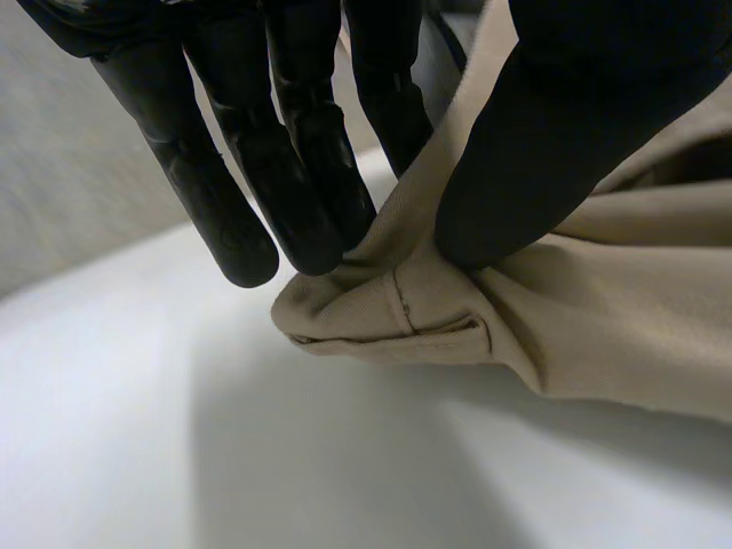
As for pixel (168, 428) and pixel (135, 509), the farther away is pixel (168, 428).
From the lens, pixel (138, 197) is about 48.8 cm away.
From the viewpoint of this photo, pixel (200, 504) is 12.7 cm away.
